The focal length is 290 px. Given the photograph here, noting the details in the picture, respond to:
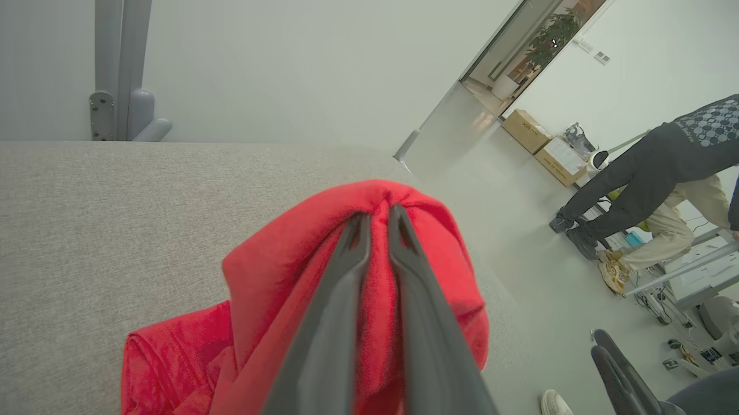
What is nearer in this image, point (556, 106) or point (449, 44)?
point (449, 44)

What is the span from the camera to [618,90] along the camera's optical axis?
10.221ft

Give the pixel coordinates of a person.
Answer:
(654, 173)

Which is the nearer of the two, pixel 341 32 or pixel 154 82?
pixel 154 82

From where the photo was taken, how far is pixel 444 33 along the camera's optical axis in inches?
33.55

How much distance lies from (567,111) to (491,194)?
2431 millimetres

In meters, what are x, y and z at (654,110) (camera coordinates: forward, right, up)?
(2.930, 3.149, 1.075)

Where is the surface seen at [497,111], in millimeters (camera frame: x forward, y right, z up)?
(4115, 1909, 1437)

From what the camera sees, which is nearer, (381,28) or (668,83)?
(381,28)

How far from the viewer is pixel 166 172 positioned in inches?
11.76

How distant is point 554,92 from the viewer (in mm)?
3560

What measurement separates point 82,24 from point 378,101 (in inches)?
28.62

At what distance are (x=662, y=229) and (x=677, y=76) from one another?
80.37 inches

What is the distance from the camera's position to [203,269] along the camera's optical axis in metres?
0.245

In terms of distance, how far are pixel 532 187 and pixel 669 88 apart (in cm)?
198.2

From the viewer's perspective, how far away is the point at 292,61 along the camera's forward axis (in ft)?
2.134

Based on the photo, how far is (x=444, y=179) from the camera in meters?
1.813

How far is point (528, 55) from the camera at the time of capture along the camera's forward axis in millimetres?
3827
